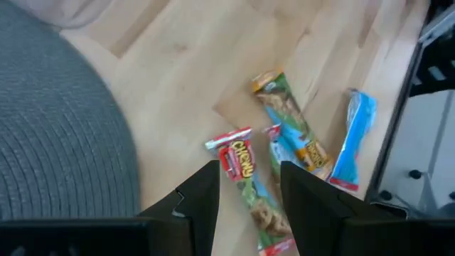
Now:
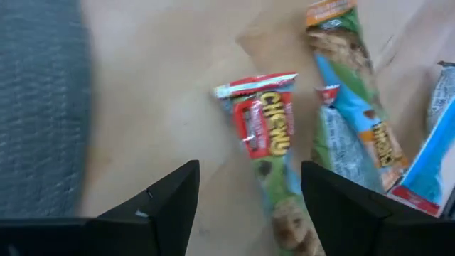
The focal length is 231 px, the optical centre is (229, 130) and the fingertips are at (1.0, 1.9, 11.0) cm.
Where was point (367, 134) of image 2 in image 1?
[303, 150]
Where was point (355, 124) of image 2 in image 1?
[295, 144]
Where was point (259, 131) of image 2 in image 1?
[235, 164]
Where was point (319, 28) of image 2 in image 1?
[262, 90]
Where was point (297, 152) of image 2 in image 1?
[262, 169]
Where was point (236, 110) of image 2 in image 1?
[220, 154]
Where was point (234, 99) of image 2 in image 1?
[218, 148]
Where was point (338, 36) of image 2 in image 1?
[274, 94]
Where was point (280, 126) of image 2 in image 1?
[246, 159]
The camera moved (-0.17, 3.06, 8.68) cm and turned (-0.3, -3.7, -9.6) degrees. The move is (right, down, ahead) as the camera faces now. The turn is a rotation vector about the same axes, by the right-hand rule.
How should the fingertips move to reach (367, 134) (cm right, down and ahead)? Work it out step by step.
Same point in image 1: (303, 150)
Lens distortion: small
Corrected for the turn = (303, 150) rotated by (0.3, 3.7, 9.6) degrees = (315, 163)
Shift in x = 315 - 367 = -52 px
Pixels from centre = 315 - 229 = 86 px
Depth = (focal length × move right - pixels from centre × move ahead) / shift = (231 × (-0.17) - 86 × 8.68) / (-52) = (-39.27 - 746.48) / (-52) = -785.75 / (-52) = 15.1 cm
Right of the camera = (x - centre x) × depth / focal length = (367 - 229) × 15.1 / 231 = 9.0 cm
Down from the camera = (y - centre y) × depth / focal length = (134 - 130) × 15.1 / 231 = 0.3 cm
From the fingertips = (right, down, depth) - fingertips = (9.0, 0.3, 15.1) - (1.0, 1.9, 11.0) = (8.0, -1.6, 4.1) cm
Between the fingers? no
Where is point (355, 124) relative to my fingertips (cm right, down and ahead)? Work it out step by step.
Same point in image 1: (295, 144)
Lens distortion: small
Corrected for the turn = (295, 144) rotated by (0.3, 3.7, 9.6) degrees = (308, 155)
Shift in x = 308 - 355 = -47 px
Pixels from centre = 308 - 229 = 79 px
Depth = (focal length × move right - pixels from centre × move ahead) / shift = (231 × (-0.17) - 79 × 8.68) / (-47) = (-39.27 - 685.72) / (-47) = -724.99 / (-47) = 15.4 cm
Right of the camera = (x - centre x) × depth / focal length = (355 - 229) × 15.4 / 231 = 8.4 cm
Down from the camera = (y - centre y) × depth / focal length = (124 - 130) × 15.4 / 231 = -0.4 cm
From the fingertips = (right, down, depth) - fingertips = (8.4, -0.4, 15.4) - (1.0, 1.9, 11.0) = (7.4, -2.3, 4.4) cm
Between the fingers? no
